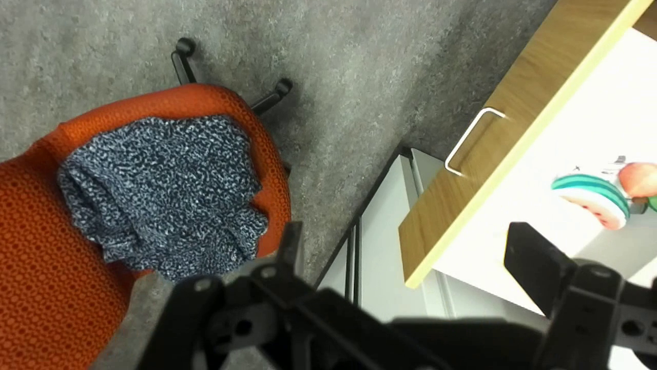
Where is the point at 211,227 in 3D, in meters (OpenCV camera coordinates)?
(-0.280, 0.098, 0.890)

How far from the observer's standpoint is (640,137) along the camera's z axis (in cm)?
54.1

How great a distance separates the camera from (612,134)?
0.546 metres

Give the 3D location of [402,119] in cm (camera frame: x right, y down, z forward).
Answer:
(25.8, -23.5, 134.8)

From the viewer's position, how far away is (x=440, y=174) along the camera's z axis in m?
0.629

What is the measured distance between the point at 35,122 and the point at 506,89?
1.749 metres

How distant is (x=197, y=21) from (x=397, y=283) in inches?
41.34

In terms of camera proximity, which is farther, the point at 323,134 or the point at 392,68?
the point at 323,134

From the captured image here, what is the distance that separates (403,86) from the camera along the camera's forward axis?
1286 mm

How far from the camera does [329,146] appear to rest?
56.46 inches

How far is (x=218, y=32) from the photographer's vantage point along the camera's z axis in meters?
1.267

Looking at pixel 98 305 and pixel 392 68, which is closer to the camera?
pixel 98 305

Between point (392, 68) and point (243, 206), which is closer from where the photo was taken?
point (243, 206)

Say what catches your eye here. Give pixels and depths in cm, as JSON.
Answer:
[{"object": "melon slice", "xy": [593, 200], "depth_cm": 56.4}, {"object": "chair", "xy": [46, 267], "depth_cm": 81.3}]

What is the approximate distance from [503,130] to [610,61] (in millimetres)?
170

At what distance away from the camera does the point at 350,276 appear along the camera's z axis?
1212 mm

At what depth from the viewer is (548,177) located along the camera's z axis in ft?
1.941

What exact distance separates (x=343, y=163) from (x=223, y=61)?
0.568m
